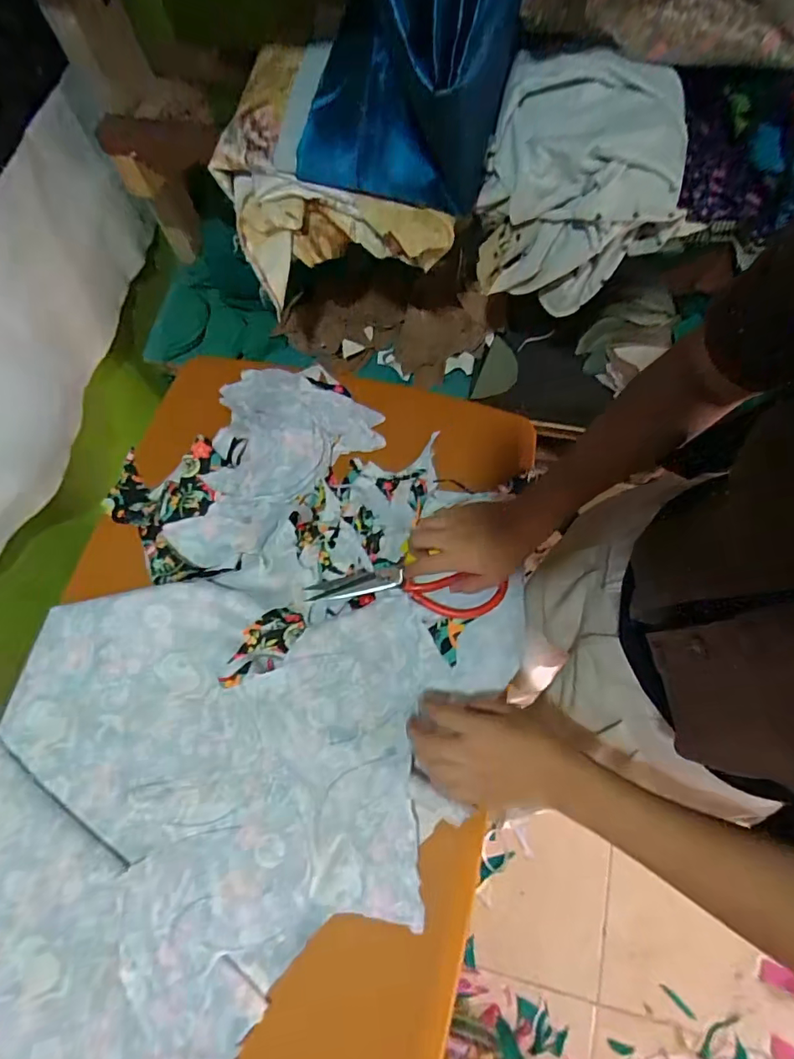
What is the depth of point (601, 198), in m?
0.429
